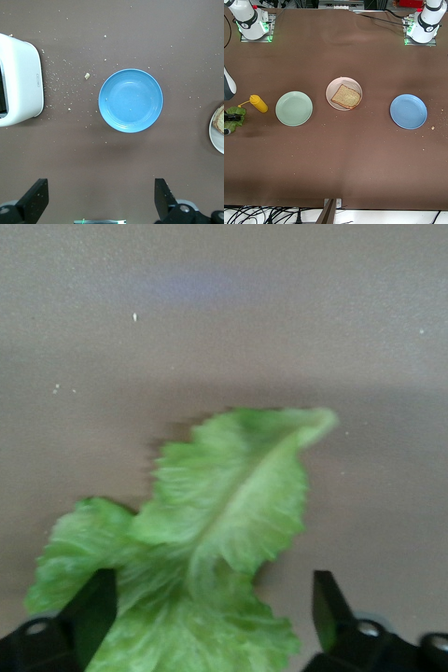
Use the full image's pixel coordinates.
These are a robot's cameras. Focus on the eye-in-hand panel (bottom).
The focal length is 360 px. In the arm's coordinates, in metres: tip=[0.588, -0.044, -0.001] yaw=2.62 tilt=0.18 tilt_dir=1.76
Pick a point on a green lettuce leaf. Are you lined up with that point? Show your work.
Green lettuce leaf: at (222, 503)
Spot straight below the gripper: (218, 581)
Offset right in the picture ≈ 0.002 m
Offset up in the picture ≈ 0.040 m
Picture right, in the arm's axes = (cos(yaw), sin(yaw)) = (cos(2.62), sin(2.62)) = (-0.867, 0.498)
Picture up, in the arm's axes = (-sin(yaw), cos(yaw)) = (-0.498, -0.867)
Move = offset right × picture right + offset up × picture up = 0.002 × (-0.867, 0.498) + 0.040 × (-0.498, -0.867) = (-0.022, -0.034) m
New position = tip + move = (0.588, -0.044) + (-0.022, -0.034) = (0.566, -0.078) m
Distance to move = √((-0.022)² + (-0.034)²) = 0.040 m
Lined up (within 0.02 m)? 0.040 ≥ 0.02, so no
